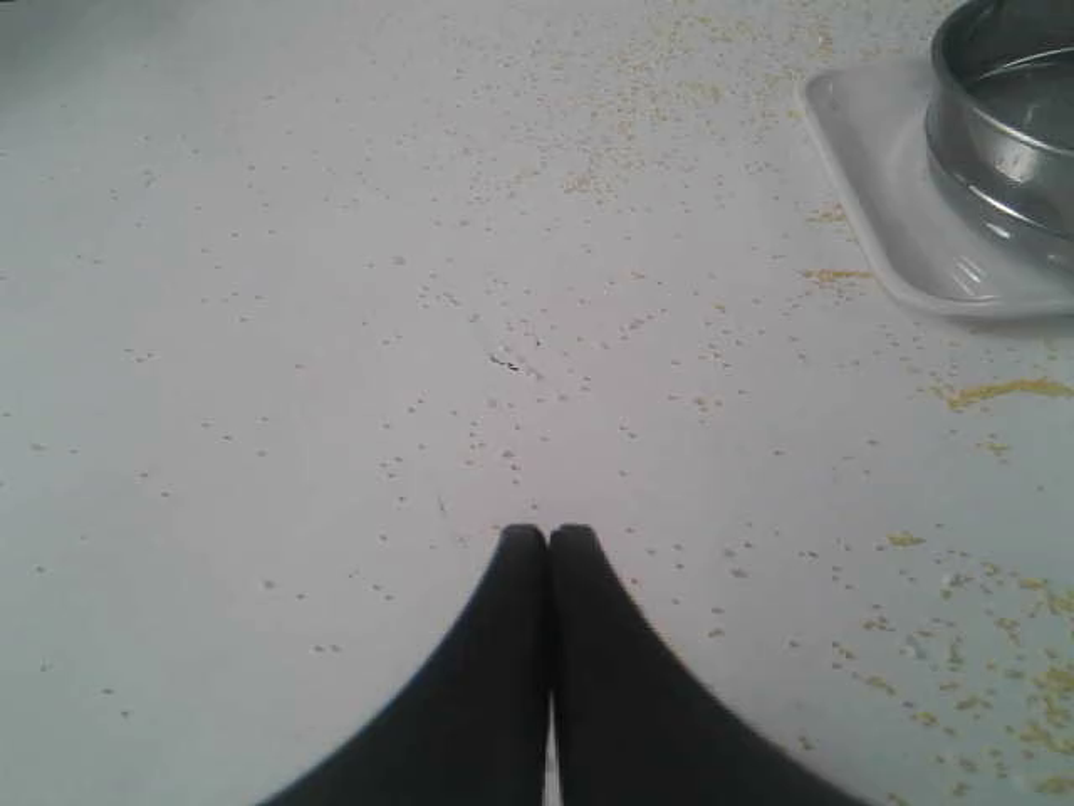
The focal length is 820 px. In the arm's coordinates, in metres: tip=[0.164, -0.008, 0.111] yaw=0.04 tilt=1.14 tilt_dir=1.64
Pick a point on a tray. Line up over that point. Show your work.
Tray: at (873, 202)
Going straight down, the gripper lands: below the image
Offset right in the image ≈ 0.141 m
Offset up in the image ≈ 0.250 m
Image right, in the arm's axes = (cos(yaw), sin(yaw)) = (cos(0.04), sin(0.04)) = (0.999, 0.040)
Image up, in the arm's axes = (-sin(yaw), cos(yaw)) = (-0.040, 0.999)
Move = offset right * image right + offset up * image up = 0.141 * (0.999, 0.040) + 0.250 * (-0.040, 0.999) = (0.131, 0.255) m
New position = tip + move = (0.164, -0.008) + (0.131, 0.255) = (0.295, 0.247) m
Distance to move = sqrt(0.131^2 + 0.255^2) = 0.287 m
Lined up to begin with (within 0.02 m)? 0.287 >= 0.02, so no
